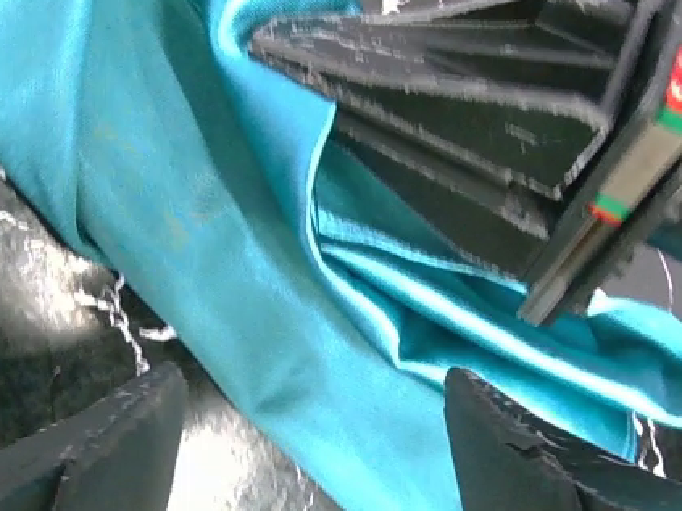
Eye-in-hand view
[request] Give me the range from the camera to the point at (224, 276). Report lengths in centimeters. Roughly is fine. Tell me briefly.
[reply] The point at (224, 276) sits about 18 centimetres away.
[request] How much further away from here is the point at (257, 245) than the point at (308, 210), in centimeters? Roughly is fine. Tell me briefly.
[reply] It's 3 centimetres deeper.
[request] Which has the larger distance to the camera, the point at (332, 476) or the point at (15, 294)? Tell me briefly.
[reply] The point at (332, 476) is the more distant one.
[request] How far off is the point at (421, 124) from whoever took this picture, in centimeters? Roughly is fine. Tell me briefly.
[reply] The camera is 14 centimetres from the point at (421, 124).
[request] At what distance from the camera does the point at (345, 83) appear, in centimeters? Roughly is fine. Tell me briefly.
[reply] 14 centimetres.
